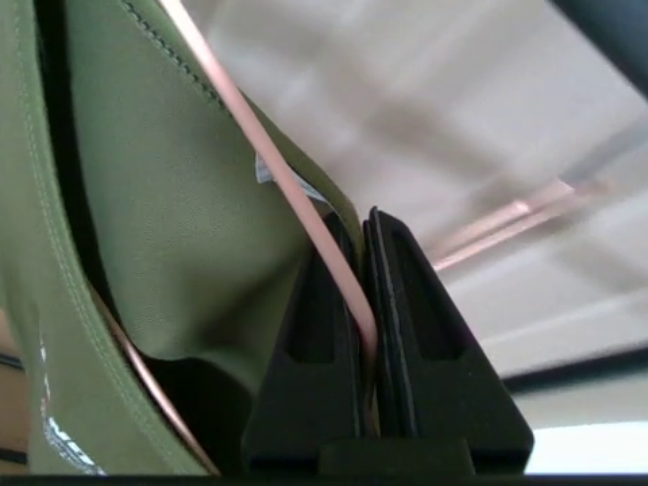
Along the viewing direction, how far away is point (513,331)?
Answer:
87.0cm
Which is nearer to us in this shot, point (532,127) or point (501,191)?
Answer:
point (532,127)
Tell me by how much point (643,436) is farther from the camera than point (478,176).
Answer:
41.8cm
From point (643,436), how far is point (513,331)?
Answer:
38.1cm
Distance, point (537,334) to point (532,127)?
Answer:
54.6cm
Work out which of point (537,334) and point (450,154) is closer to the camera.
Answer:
point (450,154)
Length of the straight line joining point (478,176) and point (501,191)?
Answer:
4.1cm
